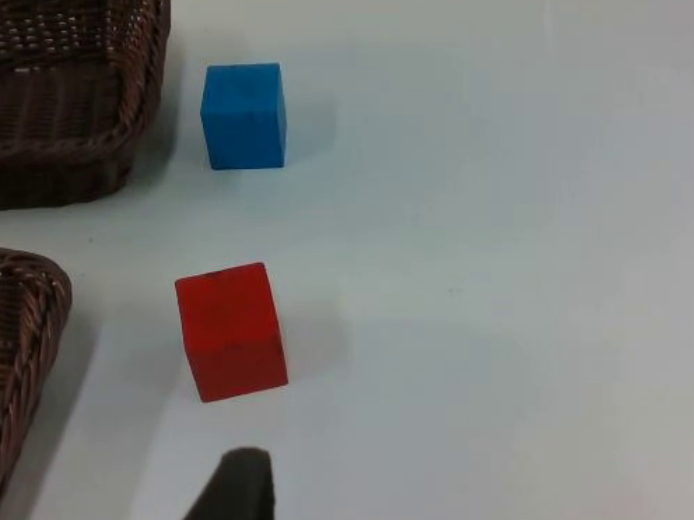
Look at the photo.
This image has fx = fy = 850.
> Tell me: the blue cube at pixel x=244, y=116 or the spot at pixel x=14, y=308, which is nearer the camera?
spot at pixel x=14, y=308
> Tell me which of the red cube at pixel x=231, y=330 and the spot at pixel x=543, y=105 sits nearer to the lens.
red cube at pixel x=231, y=330
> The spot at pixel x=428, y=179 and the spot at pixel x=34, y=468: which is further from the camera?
spot at pixel x=428, y=179
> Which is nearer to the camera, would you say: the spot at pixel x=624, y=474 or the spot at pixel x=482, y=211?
spot at pixel x=624, y=474
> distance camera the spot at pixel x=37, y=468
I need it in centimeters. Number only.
42.8
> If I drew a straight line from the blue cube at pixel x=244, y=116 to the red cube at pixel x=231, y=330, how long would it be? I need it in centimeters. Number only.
16.9
